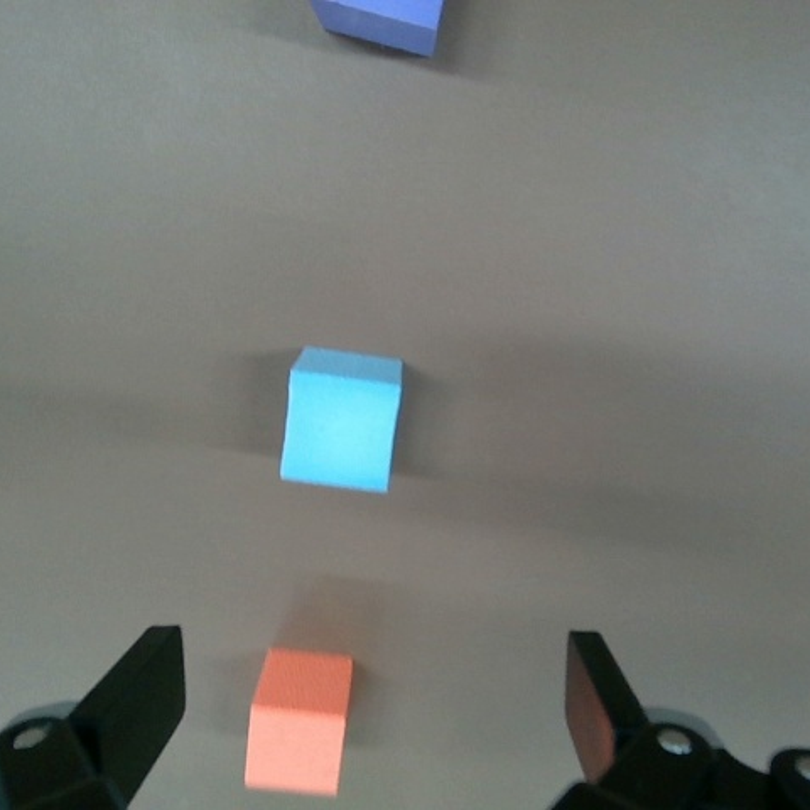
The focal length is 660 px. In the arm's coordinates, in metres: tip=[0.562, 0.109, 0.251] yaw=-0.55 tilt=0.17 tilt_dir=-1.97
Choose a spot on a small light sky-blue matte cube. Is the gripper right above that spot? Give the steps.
Small light sky-blue matte cube: at (343, 392)
Going straight down, the gripper lands at: (390, 417)
Offset right in the picture ≈ -0.024 m
Offset up in the picture ≈ 0.015 m
Picture right, in the arm's axes = (cos(yaw), sin(yaw)) = (cos(-0.55), sin(-0.55)) = (0.853, -0.523)
Picture up, in the arm's axes = (-sin(yaw), cos(yaw)) = (0.523, 0.853)
Move = offset right × picture right + offset up × picture up = -0.024 × (0.853, -0.523) + 0.015 × (0.523, 0.853) = (-0.013, 0.025) m
Target = tip + move = (0.562, 0.109) + (-0.013, 0.025) = (0.549, 0.134) m
Length of the move = √((-0.013)² + 0.025²) = 0.028 m
Lined up (within 0.02 m)? 0.028 ≥ 0.02, so no
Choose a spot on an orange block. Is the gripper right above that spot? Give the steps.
Orange block: at (302, 692)
Going straight down, the gripper lands at: (390, 417)
Offset right in the picture ≈ -0.063 m
Offset up in the picture ≈ -0.197 m
Picture right, in the arm's axes = (cos(yaw), sin(yaw)) = (cos(-0.55), sin(-0.55)) = (0.853, -0.523)
Picture up, in the arm's axes = (-sin(yaw), cos(yaw)) = (0.523, 0.853)
Move = offset right × picture right + offset up × picture up = -0.063 × (0.853, -0.523) + (-0.197) × (0.523, 0.853) = (-0.157, -0.135) m
Target = tip + move = (0.562, 0.109) + (-0.157, -0.135) = (0.405, -0.026) m
Length of the move = √((-0.157)² + (-0.135)²) = 0.207 m
Lined up (within 0.02 m)? 0.207 ≥ 0.02, so no
